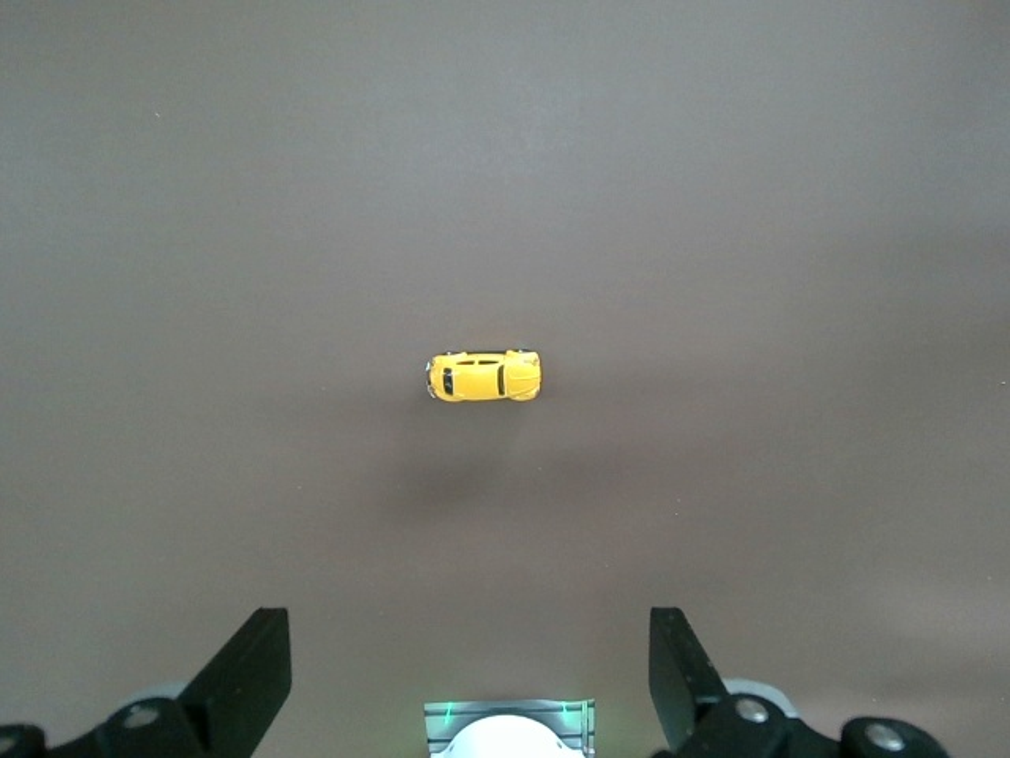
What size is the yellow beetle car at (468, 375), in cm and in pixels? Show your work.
Physical span: about 10.8 cm
Endpoints: (426, 377), (540, 374)
Span in pixels = sqrt((540 - 426)^2 + (377 - 374)^2) = 114 px
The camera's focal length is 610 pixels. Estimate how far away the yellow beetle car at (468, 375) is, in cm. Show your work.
Distance from the camera = focal length * physical span / span in pixels = 610 * 10.8 / 114 = 57.8 cm
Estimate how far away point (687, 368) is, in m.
0.602
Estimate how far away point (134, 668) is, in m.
0.687
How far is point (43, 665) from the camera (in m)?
0.686
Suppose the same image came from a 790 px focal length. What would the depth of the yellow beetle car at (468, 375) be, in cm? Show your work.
Distance from the camera = focal length * physical span / span in pixels = 790 * 10.8 / 114 = 74.8 cm
